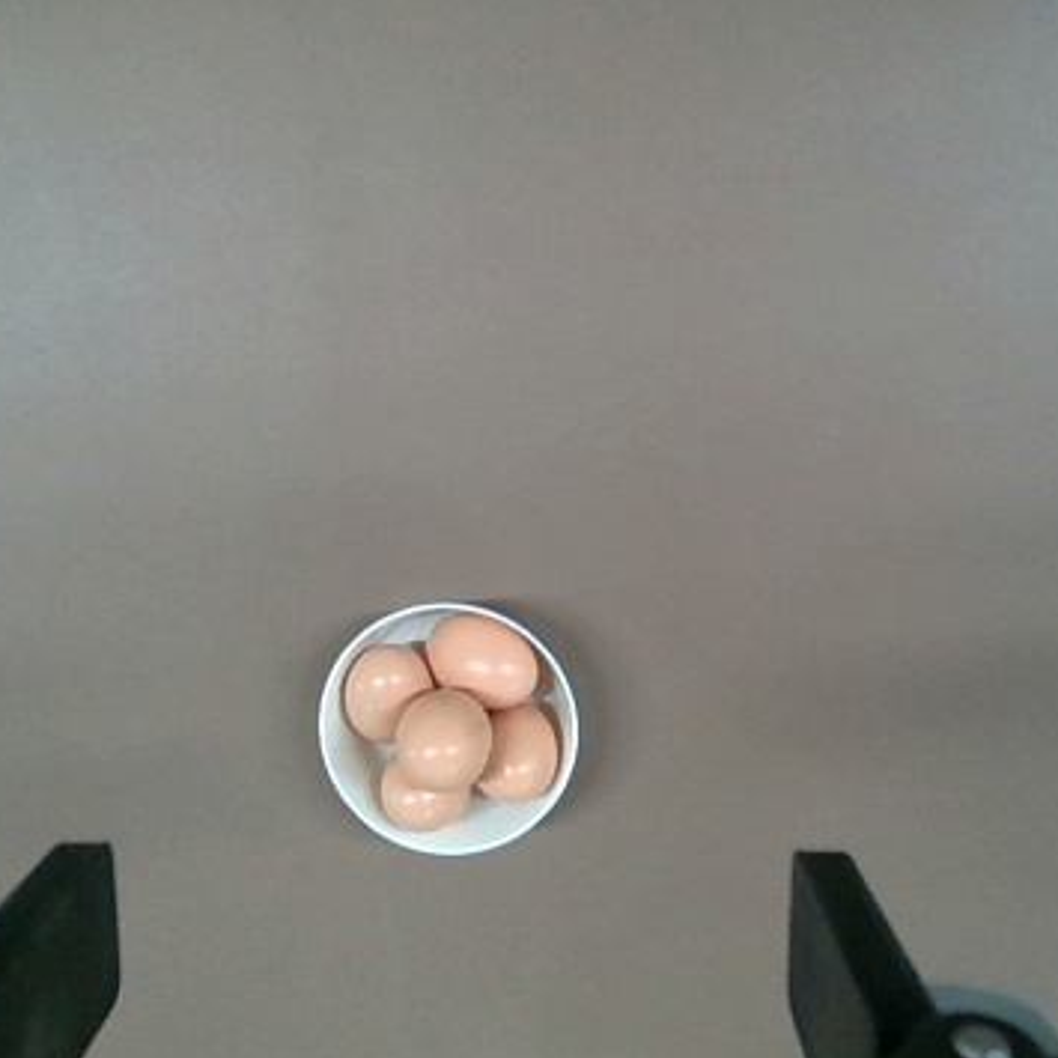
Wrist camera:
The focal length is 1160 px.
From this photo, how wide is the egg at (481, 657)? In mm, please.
Approximately 33 mm
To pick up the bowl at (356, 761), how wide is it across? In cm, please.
Approximately 12.1 cm
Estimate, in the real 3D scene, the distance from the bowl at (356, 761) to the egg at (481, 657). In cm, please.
Approximately 8.4 cm
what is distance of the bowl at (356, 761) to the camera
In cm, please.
Approximately 54.9 cm
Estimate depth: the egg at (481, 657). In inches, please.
Approximately 20.8 in
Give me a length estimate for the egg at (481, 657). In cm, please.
Approximately 5.4 cm
